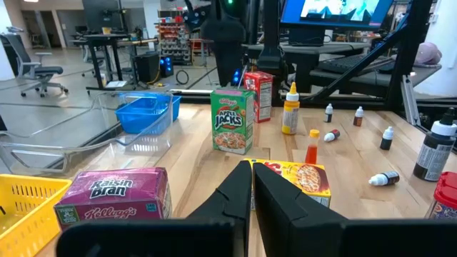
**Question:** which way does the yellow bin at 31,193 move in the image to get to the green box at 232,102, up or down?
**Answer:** Up

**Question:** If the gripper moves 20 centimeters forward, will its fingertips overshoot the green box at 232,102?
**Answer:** Nope

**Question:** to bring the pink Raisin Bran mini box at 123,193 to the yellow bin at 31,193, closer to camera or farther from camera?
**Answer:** Farther

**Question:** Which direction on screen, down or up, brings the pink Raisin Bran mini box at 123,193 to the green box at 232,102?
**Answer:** Up

